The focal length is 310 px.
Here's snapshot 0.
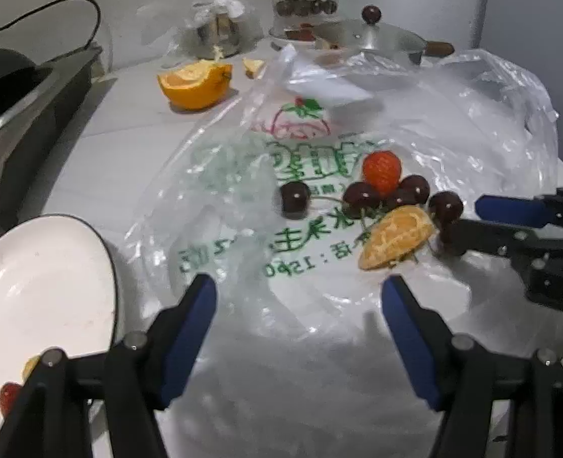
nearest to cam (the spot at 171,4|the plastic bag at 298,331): the plastic bag at 298,331
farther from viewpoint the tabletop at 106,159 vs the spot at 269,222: the tabletop at 106,159
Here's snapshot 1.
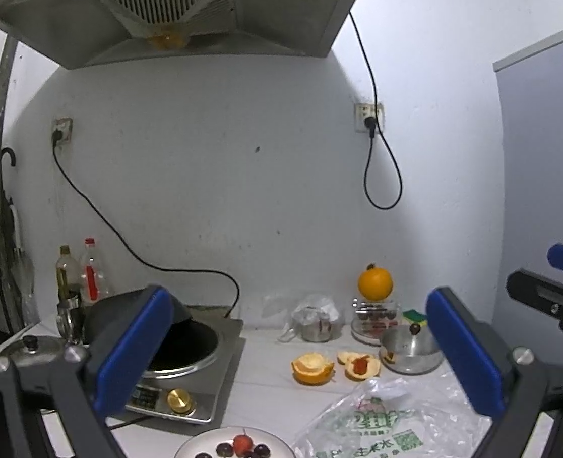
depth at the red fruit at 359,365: 642 mm
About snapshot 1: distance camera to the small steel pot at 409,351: 628 mm
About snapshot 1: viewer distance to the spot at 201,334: 680 mm
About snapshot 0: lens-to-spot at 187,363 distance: 86 mm
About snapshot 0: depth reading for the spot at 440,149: 238 mm
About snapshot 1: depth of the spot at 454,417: 414 mm
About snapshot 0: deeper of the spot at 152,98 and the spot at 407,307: the spot at 152,98
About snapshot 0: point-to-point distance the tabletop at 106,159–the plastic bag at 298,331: 277 mm
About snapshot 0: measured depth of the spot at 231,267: 206 mm
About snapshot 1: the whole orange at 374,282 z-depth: 767 mm
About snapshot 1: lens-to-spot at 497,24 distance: 835 mm
